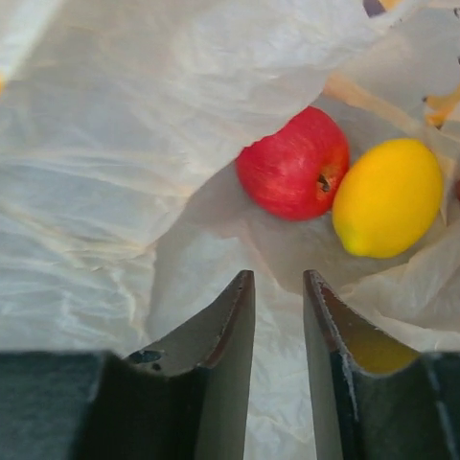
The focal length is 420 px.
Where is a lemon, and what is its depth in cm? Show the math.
Location: (387, 201)
Endpoints: (343, 244), (433, 154)
Size in the image = sqrt((433 - 343)^2 + (244 - 154)^2) = 127 px
Real size ≈ 7.7 cm
Depth = focal length * real size / size in the image = 420 * 7.7 / 127 = 25.5 cm
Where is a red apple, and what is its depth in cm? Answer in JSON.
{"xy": [294, 163], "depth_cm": 25.3}
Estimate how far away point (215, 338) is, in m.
0.085
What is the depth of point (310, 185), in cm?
26.0
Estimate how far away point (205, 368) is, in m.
0.064
